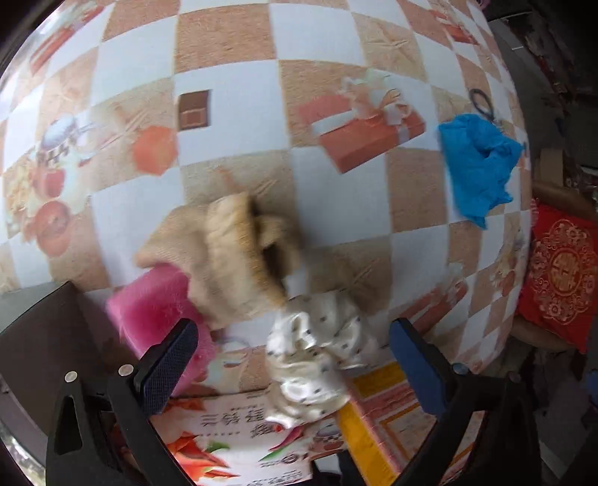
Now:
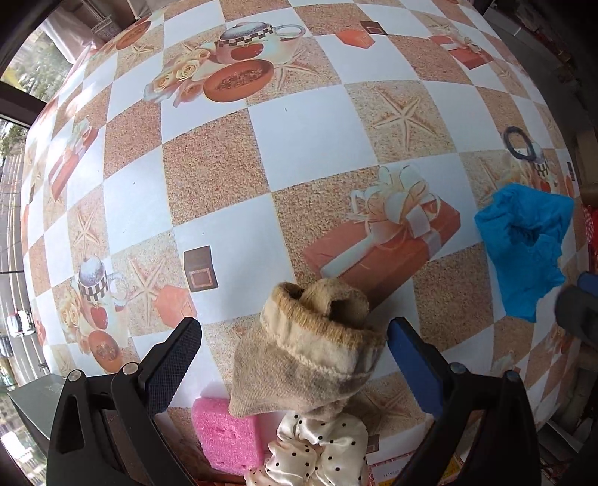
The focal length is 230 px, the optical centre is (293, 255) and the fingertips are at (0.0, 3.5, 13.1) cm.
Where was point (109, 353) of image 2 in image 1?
[58, 228]
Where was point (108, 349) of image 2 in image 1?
[57, 223]
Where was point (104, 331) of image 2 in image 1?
[56, 200]
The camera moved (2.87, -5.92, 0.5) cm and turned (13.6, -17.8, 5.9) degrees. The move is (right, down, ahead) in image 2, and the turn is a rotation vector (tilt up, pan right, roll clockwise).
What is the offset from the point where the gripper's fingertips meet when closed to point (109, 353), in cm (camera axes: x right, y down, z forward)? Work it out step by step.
Same point in image 1: (58, 228)
Lens distortion: too large to triangulate
Depth ~ 13.6 cm
Right of the camera ~ -15.7 cm
Down from the camera ~ 8.4 cm
Offset = (right, down, depth) - fingertips = (-15.7, 8.4, 13.6) - (0.0, 3.5, 13.1) = (-15.7, 4.9, 0.5) cm
Is that point where the fingertips would close? no
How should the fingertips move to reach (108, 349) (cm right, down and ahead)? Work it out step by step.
Same point in image 1: (57, 223)
Lens distortion: too large to triangulate
Depth ~ 13.6 cm
Right of the camera ~ -15.8 cm
Down from the camera ~ 8.0 cm
Offset = (right, down, depth) - fingertips = (-15.8, 8.0, 13.6) - (0.0, 3.5, 13.1) = (-15.8, 4.5, 0.5) cm
Is that point where the fingertips would close? no
